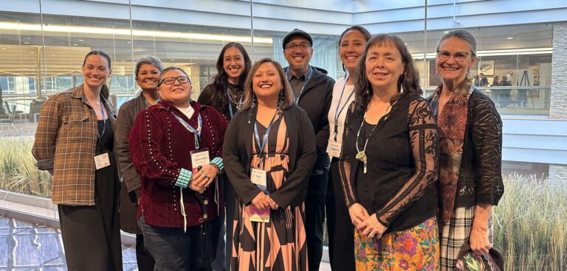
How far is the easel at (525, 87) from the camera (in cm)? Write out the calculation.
Edge pixels: (523, 71), (525, 107)
Real size ≈ 25.3 cm
Size in the image = √((525 − 523)² + (107 − 71)²) = 36 px
Focal length ≈ 390 px
Depth = focal length × real size ÷ size in the image = 390 × 25.3 ÷ 36 = 274.1 cm
